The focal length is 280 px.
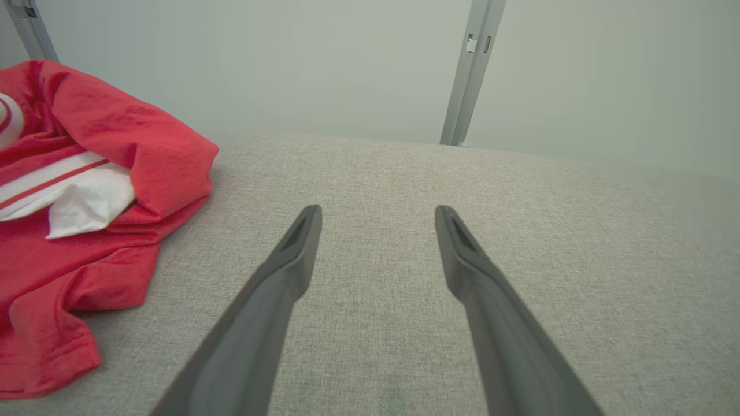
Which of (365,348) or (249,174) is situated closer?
(365,348)

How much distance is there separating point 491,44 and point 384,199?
0.543 meters

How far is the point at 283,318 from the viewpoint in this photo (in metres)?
0.072

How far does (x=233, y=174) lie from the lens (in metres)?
0.314

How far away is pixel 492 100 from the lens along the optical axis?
0.697 meters

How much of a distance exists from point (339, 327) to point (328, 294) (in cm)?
2.6

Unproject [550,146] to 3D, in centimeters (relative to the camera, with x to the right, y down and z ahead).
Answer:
(49.5, -14.1, 75.9)

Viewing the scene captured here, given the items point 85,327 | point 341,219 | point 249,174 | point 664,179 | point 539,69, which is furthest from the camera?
point 539,69

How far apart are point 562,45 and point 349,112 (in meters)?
0.511

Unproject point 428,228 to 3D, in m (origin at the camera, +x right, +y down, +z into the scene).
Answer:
(0.055, 0.028, 0.261)

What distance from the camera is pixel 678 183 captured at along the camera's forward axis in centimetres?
40.0

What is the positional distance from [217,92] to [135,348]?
666 millimetres

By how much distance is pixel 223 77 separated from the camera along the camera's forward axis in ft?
2.163

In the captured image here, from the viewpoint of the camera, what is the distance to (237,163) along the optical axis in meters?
0.334

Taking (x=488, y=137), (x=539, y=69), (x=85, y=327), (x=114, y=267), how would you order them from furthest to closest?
1. (x=488, y=137)
2. (x=539, y=69)
3. (x=114, y=267)
4. (x=85, y=327)

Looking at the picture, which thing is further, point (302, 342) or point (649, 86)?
point (649, 86)

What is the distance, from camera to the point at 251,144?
0.386m

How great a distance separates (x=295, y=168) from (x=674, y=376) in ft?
1.197

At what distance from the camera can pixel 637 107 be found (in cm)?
68.8

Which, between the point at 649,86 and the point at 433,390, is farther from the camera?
the point at 649,86

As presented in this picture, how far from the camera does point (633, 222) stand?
11.61 inches

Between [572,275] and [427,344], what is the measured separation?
0.143 meters

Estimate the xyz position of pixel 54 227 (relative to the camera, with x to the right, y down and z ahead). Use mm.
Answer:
(-205, 20, 172)
